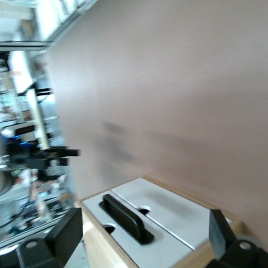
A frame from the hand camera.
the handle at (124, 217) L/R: Left
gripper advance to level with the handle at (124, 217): 0.233 metres
